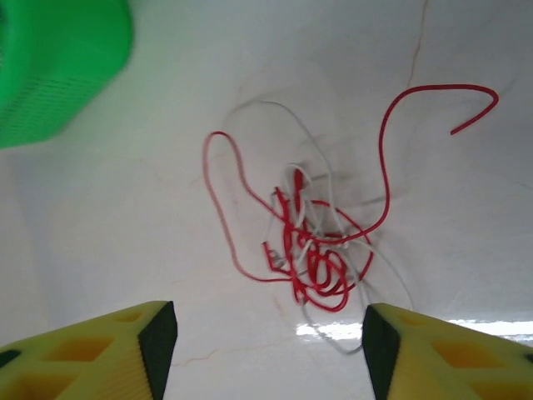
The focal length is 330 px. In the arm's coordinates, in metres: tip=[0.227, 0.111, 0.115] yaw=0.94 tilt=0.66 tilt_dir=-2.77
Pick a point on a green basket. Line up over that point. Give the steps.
Green basket: pixel (63, 47)
Spot straight below the gripper: (371, 241)
Gap right in the picture ≈ -0.185 m
Gap up in the picture ≈ 0.115 m
Picture right, in the arm's axes = (cos(yaw), sin(yaw)) = (cos(0.94), sin(0.94)) = (0.590, 0.808)
Picture up, in the arm's axes = (-sin(yaw), cos(yaw)) = (-0.808, 0.590)
Move = gap right × picture right + gap up × picture up = -0.185 × (0.590, 0.808) + 0.115 × (-0.808, 0.590) = (-0.202, -0.082) m
Goal = tip + move = (0.227, 0.111) + (-0.202, -0.082) = (0.025, 0.029) m
Distance to move = √((-0.202)² + (-0.082)²) = 0.218 m
Lined up before the move (within 0.02 m)? 0.218 ≥ 0.02, so no
